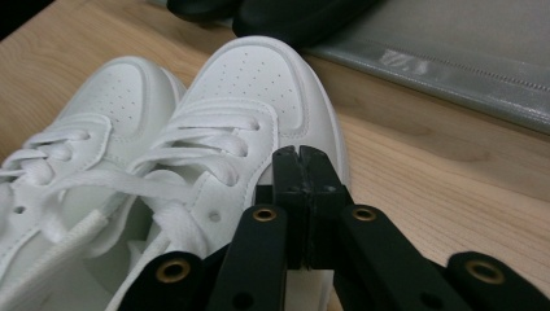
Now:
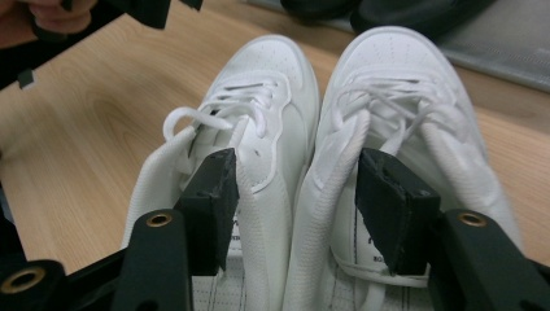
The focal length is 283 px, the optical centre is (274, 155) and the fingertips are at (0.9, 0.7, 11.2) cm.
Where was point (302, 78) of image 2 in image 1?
[142, 116]
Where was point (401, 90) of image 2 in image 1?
[204, 145]
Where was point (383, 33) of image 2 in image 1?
[241, 46]
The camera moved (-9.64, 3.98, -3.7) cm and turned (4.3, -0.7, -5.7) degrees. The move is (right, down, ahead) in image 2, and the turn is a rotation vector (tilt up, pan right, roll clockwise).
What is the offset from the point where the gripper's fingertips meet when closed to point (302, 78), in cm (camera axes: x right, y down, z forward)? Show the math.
Match in image 1: (142, 116)
Lens distortion: small
Without the rotation = (142, 116) rotated by (-4.3, 0.7, 5.7) degrees = (151, 125)
Disparity in x = 151 - 302 = -151 px
Pixels from centre = 151 - 274 = -123 px
Depth = (focal length × move right - pixels from centre × move ahead) / disparity = (283 × (-9.64) - (-123) × (-3.7)) / (-151) = (-2728.12 - 455.1) / (-151) = -3183.22 / (-151) = 21.1 cm
Right of the camera = (x - centre x) × depth / focal length = (302 - 274) × 21.1 / 283 = 2.1 cm
Down from the camera = (y - centre y) × depth / focal length = (78 - 155) × 21.1 / 283 = -5.7 cm
Offset = (right, down, depth) - fingertips = (2.1, -5.7, 21.1) - (0.9, 0.7, 11.2) = (1.2, -6.4, 9.9) cm
Between the fingers? no
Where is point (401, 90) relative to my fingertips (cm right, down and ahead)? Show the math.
Match in image 1: (204, 145)
Lens distortion: small
Without the rotation = (204, 145) rotated by (-4.3, 0.7, 5.7) degrees = (208, 160)
Disparity in x = 208 - 401 = -193 px
Pixels from centre = 208 - 274 = -66 px
Depth = (focal length × move right - pixels from centre × move ahead) / disparity = (283 × (-9.64) - (-66) × (-3.7)) / (-193) = (-2728.12 - 244.2) / (-193) = -2972.32 / (-193) = 15.4 cm
Right of the camera = (x - centre x) × depth / focal length = (401 - 274) × 15.4 / 283 = 6.9 cm
Down from the camera = (y - centre y) × depth / focal length = (90 - 155) × 15.4 / 283 = -3.5 cm
Offset = (right, down, depth) - fingertips = (6.9, -3.5, 15.4) - (0.9, 0.7, 11.2) = (6.0, -4.2, 4.2) cm
Between the fingers? no
